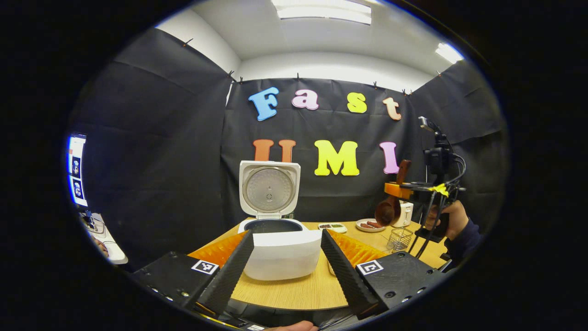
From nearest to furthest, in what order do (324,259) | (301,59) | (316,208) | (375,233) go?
(324,259) → (375,233) → (316,208) → (301,59)

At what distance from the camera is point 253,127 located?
1048 millimetres

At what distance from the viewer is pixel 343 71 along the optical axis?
3.903 feet

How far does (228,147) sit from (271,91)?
2.082ft

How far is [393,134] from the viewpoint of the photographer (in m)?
0.972

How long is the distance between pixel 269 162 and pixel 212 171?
613 millimetres

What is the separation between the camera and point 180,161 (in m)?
0.669

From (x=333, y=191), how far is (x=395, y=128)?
0.815m

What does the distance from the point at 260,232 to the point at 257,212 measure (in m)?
0.094

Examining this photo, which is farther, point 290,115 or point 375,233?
point 290,115

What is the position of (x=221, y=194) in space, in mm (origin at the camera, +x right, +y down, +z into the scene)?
(-524, 223, 957)

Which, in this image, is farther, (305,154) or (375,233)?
(305,154)

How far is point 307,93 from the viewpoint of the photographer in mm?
1065

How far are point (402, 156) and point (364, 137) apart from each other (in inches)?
15.46

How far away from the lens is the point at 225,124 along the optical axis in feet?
3.332

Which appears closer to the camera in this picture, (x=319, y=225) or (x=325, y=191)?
(x=319, y=225)

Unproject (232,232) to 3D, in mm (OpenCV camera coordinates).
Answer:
(-299, 359, 608)

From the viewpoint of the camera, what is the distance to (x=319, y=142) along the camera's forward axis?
1.030 meters

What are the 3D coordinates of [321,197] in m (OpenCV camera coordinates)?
(0.191, 0.235, 0.973)

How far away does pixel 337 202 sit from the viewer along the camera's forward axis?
3.164ft

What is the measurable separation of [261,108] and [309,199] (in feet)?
2.826

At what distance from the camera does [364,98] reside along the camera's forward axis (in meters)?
1.035

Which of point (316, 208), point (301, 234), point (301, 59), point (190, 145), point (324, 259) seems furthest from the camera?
point (301, 59)
